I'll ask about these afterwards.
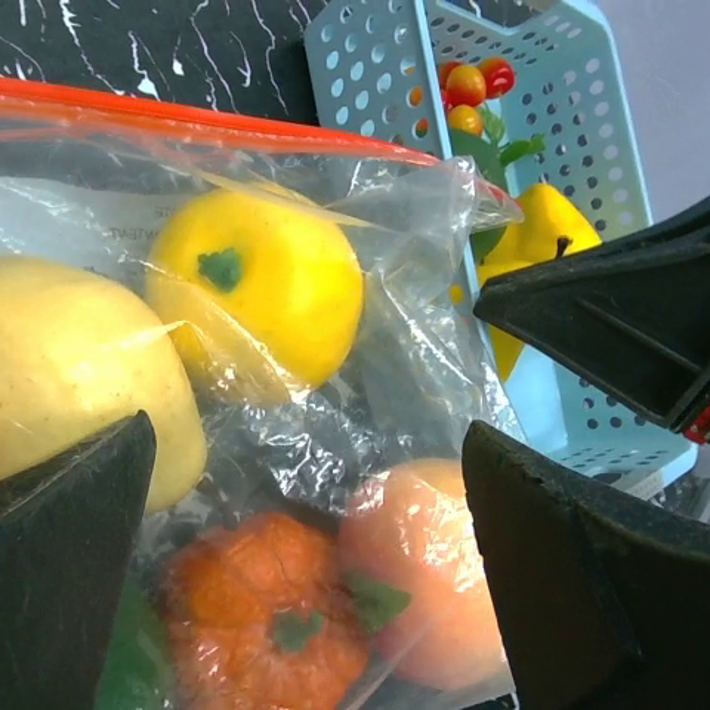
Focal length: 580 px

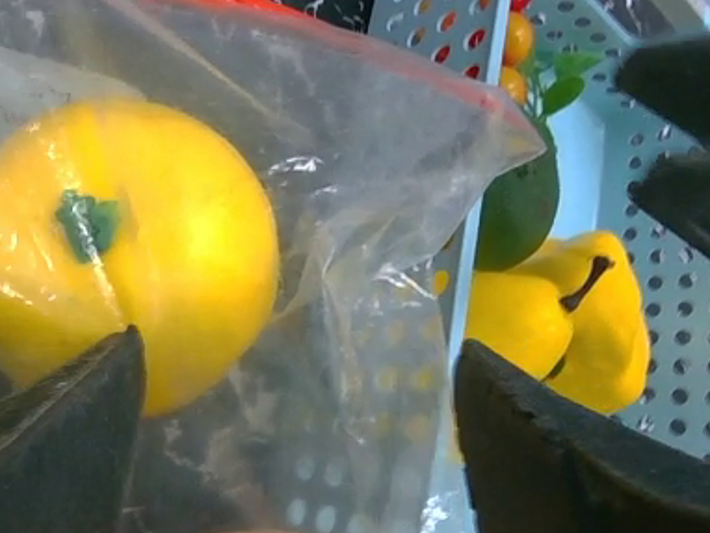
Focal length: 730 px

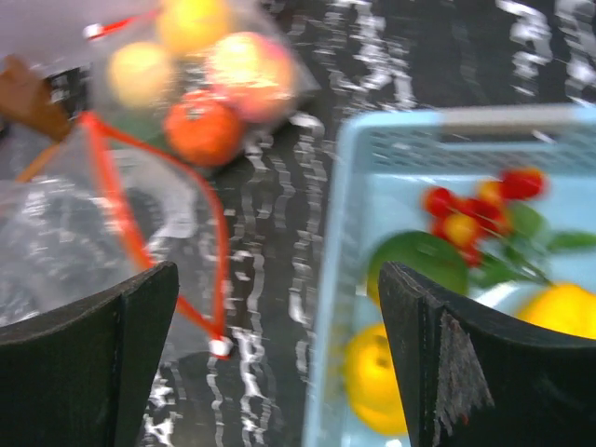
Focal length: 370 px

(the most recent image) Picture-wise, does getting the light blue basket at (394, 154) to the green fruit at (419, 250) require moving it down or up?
down
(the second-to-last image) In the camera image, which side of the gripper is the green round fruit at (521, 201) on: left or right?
right
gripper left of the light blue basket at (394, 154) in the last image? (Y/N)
Y
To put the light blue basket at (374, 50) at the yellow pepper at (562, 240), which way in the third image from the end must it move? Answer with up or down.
down
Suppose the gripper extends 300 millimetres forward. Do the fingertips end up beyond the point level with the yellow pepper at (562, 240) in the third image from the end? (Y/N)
Y
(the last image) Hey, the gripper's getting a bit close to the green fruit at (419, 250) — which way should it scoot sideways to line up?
right
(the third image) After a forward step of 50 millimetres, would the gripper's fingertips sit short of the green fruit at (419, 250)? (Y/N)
Y
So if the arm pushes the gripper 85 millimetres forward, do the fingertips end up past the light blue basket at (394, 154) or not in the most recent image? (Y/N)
N
